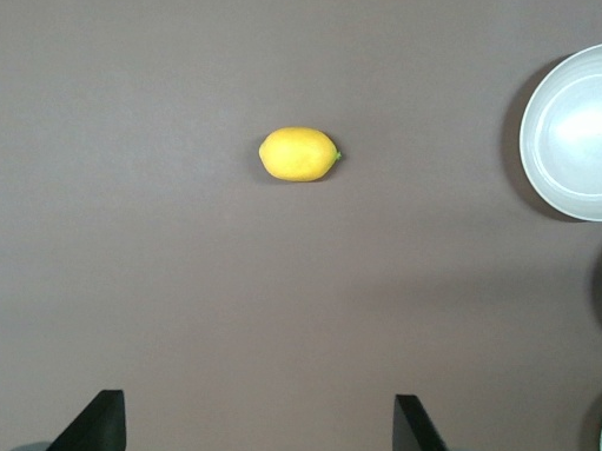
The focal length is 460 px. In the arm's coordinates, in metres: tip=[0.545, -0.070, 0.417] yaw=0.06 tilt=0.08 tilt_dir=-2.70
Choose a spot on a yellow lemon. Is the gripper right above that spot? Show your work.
Yellow lemon: pixel (299, 154)
Where the gripper would land: (306, 253)
Offset right in the image ≈ -0.004 m
Offset up in the image ≈ 0.119 m
Image right, in the arm's axes = (cos(yaw), sin(yaw)) = (cos(0.06), sin(0.06)) = (0.998, 0.060)
Image up, in the arm's axes = (-sin(yaw), cos(yaw)) = (-0.060, 0.998)
Move = offset right × image right + offset up × image up = -0.004 × (0.998, 0.060) + 0.119 × (-0.060, 0.998) = (-0.011, 0.119) m
Goal = tip + move = (0.545, -0.070) + (-0.011, 0.119) = (0.534, 0.049) m
Distance to move = √((-0.011)² + 0.119²) = 0.120 m
Lined up (within 0.02 m)? 0.120 ≥ 0.02, so no
